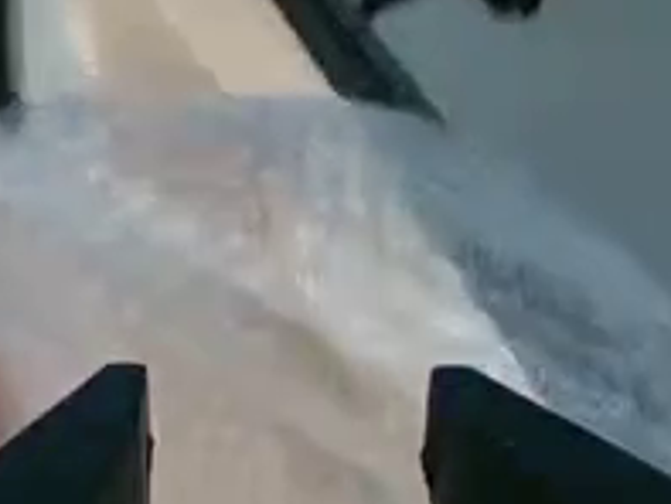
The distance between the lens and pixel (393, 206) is 32 cm.
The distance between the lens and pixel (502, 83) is 134 cm.
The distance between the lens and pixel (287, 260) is 32 cm.
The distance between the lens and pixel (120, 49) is 39 cm.
